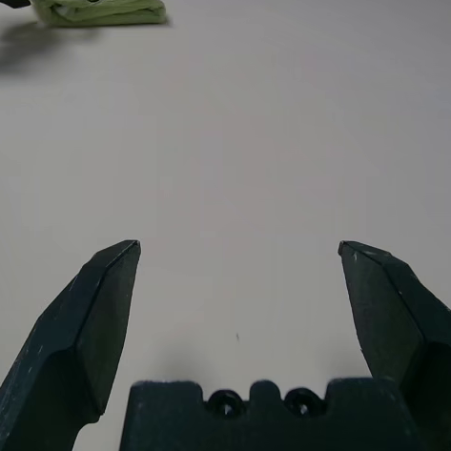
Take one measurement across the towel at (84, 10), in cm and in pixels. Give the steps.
Actual span ≈ 16.4 cm
Edge pixels: (35, 10), (165, 10)
Span in pixels = 165 − 35 = 130 px
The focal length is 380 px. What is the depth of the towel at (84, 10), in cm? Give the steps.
Depth = focal length × actual span ÷ span in pixels = 380 × 16.4 ÷ 130 = 47.9 cm
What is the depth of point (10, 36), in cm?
42.3
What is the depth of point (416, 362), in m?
0.080
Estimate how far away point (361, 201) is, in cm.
26.0
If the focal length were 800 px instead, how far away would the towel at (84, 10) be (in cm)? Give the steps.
Depth = focal length × actual span ÷ span in pixels = 800 × 16.4 ÷ 130 = 100.9 cm
